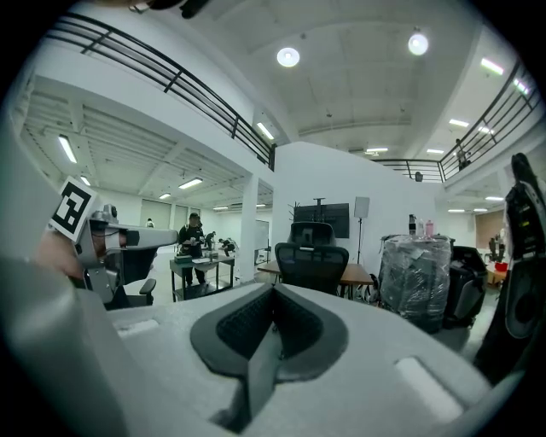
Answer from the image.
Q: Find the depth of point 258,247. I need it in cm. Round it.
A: 358 cm
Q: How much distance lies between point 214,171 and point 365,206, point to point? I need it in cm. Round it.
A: 342 cm
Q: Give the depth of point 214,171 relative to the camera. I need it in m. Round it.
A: 2.96 m
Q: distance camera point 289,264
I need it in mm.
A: 880 mm
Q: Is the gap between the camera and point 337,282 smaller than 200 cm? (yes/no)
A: yes
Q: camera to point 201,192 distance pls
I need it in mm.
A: 4189 mm
